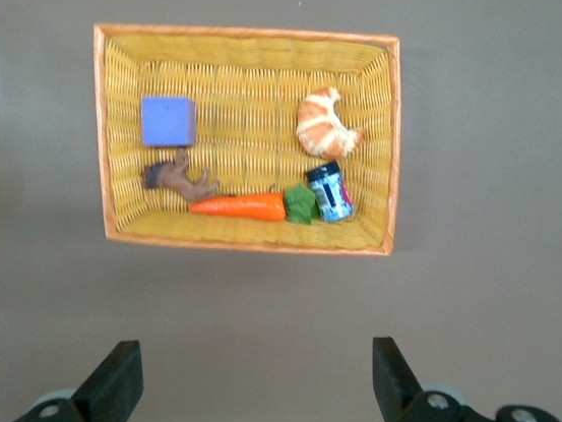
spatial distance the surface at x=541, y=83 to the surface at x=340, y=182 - 32.2 centimeters.
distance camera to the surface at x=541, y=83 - 54.8 centimeters.
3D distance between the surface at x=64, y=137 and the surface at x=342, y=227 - 43.5 centimeters.
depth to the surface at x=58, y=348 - 63.3 centimeters.
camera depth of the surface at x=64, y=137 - 58.7 centimeters.
